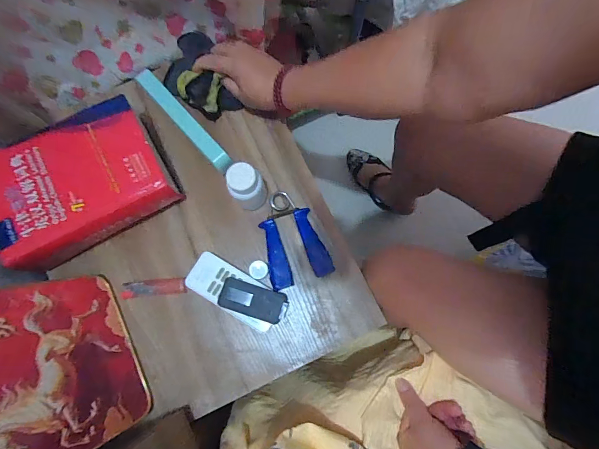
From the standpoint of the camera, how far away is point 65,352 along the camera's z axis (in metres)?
0.38

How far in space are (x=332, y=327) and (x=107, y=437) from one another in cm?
28.9

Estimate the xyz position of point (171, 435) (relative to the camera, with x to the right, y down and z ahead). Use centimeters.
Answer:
(-14.4, 23.7, 37.7)

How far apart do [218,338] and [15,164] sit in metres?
0.34

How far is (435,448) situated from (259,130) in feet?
1.58

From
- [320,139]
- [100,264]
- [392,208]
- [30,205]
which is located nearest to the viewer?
[30,205]

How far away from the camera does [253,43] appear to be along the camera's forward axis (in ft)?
1.62

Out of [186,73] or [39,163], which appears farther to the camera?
[186,73]

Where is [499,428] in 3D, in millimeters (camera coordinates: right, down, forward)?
(252, 259, 423)

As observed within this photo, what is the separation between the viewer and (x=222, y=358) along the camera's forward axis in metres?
0.45

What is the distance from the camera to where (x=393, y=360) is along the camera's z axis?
478mm

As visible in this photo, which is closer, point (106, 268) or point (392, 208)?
point (106, 268)

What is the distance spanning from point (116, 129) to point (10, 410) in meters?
0.33

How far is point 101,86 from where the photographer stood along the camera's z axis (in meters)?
0.54

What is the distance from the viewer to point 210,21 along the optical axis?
537 millimetres

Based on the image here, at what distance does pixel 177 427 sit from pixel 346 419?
20.8 centimetres

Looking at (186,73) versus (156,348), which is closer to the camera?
(156,348)

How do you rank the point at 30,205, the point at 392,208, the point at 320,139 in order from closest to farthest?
1. the point at 30,205
2. the point at 392,208
3. the point at 320,139

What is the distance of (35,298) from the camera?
38.6cm

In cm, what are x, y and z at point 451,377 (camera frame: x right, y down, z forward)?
(20.3, 20.4, 44.7)

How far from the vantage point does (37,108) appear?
0.51m

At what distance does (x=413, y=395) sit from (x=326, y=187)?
24.51 inches

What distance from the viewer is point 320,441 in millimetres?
387
